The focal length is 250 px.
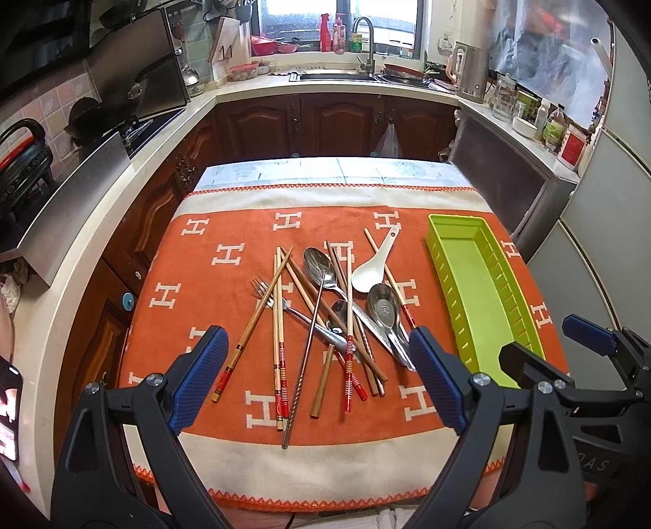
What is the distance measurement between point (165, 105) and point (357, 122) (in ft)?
2.666

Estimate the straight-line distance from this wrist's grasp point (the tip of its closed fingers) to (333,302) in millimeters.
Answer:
197

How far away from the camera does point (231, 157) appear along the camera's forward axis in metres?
1.030

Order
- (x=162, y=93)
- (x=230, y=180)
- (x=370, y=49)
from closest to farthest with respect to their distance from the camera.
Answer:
(x=230, y=180) < (x=162, y=93) < (x=370, y=49)

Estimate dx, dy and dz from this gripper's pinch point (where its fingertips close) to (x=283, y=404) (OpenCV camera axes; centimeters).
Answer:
(-3.8, 12.7, 10.5)

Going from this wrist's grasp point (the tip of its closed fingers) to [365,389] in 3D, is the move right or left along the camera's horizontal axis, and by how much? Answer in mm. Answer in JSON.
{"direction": "right", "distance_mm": 52}

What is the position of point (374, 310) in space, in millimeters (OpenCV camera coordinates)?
(70, 70, 310)

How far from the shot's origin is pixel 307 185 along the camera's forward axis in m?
0.495

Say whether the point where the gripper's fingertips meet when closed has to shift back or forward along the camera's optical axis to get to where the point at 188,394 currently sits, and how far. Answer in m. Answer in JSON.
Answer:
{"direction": "back", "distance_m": 0.062}

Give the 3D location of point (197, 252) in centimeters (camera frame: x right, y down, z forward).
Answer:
(-20.1, -0.6, 38.2)

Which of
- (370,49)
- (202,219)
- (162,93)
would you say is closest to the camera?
(202,219)

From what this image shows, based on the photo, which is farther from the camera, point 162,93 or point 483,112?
point 483,112

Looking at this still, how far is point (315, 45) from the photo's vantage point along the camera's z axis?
1.106 meters

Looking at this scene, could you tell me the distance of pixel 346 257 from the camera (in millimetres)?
371

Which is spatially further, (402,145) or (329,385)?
(402,145)

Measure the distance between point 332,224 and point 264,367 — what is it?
0.254m

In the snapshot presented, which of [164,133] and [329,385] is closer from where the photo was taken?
[329,385]

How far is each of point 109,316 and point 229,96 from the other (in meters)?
0.899

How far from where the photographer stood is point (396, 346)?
0.278 m

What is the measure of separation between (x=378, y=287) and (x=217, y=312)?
217mm

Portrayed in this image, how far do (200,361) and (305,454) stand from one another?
0.207 m

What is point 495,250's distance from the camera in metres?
0.337

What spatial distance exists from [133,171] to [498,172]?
113.2 centimetres

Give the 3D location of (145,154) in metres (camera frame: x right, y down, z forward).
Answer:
(-0.414, -0.243, 0.458)

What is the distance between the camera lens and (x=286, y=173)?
53.9 cm

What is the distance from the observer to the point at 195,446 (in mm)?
195

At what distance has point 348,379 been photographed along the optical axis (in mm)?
253
